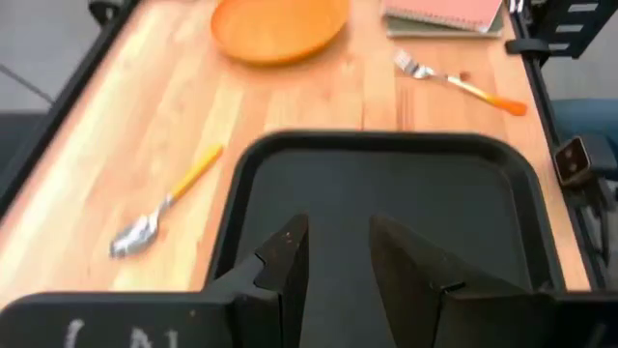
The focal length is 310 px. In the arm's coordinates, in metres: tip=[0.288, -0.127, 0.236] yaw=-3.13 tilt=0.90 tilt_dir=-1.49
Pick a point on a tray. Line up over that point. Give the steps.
Tray: at (484, 222)
Going straight down, the gripper lands at: (343, 320)
Error right in the picture ≈ 0.161 m
Error up in the picture ≈ 0.096 m
Picture right, in the arm's axes = (cos(yaw), sin(yaw)) = (cos(-3.13), sin(-3.13)) = (-1.000, -0.012)
Picture up, in the arm's axes = (-sin(yaw), cos(yaw)) = (0.012, -1.000)
Move = error right × picture right + error up × picture up = 0.161 × (-1.000, -0.012) + 0.096 × (0.012, -1.000) = (-0.160, -0.098) m
Target = tip + move = (0.288, -0.127) + (-0.160, -0.098) = (0.128, -0.225) m
Distance to move = √((-0.160)² + (-0.098)²) = 0.188 m
Lined up before moving (within 0.02 m)? 0.188 ≥ 0.02, so no
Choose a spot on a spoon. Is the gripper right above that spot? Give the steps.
Spoon: at (139, 234)
Going straight down, the gripper lands at: (343, 320)
Error right in the picture ≈ -0.240 m
Error up in the picture ≈ 0.096 m
Picture right, in the arm's axes = (cos(yaw), sin(yaw)) = (cos(-3.13), sin(-3.13)) = (-1.000, -0.012)
Picture up, in the arm's axes = (-sin(yaw), cos(yaw)) = (0.012, -1.000)
Move = error right × picture right + error up × picture up = -0.240 × (-1.000, -0.012) + 0.096 × (0.012, -1.000) = (0.241, -0.093) m
Target = tip + move = (0.288, -0.127) + (0.241, -0.093) = (0.529, -0.220) m
Distance to move = √(0.241² + (-0.093)²) = 0.258 m
Lined up (within 0.02 m)? 0.258 ≥ 0.02, so no
